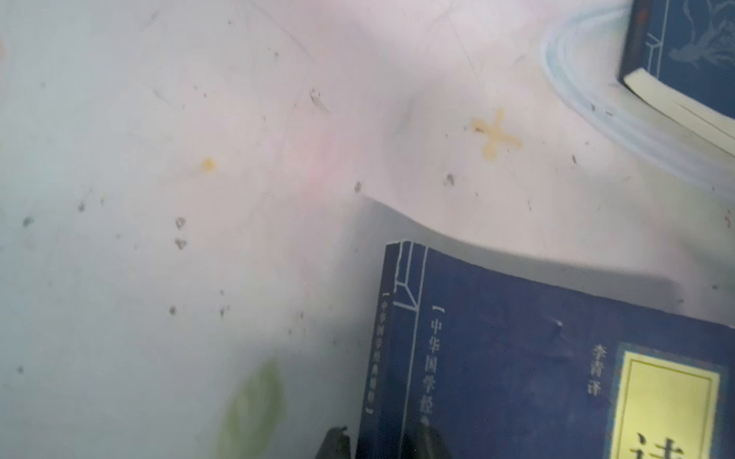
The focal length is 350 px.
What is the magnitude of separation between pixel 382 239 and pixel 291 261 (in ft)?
0.106

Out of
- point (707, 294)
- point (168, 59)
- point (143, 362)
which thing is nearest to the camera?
point (143, 362)

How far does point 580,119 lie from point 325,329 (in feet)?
0.461

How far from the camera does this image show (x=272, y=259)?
0.117m

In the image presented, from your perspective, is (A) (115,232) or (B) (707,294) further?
(B) (707,294)

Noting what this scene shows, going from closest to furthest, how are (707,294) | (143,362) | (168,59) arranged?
1. (143,362)
2. (168,59)
3. (707,294)

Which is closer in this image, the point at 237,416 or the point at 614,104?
the point at 237,416

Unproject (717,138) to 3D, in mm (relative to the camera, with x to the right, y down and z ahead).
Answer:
(170, -41, 165)

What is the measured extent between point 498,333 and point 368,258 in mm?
48

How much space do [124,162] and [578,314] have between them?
150mm

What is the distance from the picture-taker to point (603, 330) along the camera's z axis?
107 millimetres

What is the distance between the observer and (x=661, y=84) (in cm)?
15.5

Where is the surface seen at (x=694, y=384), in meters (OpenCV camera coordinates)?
(0.105, 0.047, 0.108)

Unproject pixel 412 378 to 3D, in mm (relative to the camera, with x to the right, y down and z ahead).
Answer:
(12, 36, 90)

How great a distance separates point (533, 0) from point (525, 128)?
0.064m

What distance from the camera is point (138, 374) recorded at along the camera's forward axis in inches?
4.07

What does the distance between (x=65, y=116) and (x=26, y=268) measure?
0.147 feet

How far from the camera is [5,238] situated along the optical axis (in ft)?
0.343

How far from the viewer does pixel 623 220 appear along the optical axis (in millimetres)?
149

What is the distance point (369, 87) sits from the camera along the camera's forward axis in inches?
5.43

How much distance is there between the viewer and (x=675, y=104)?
16.0 cm

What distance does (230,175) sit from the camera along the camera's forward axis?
12.0cm

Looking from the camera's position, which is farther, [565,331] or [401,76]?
[401,76]
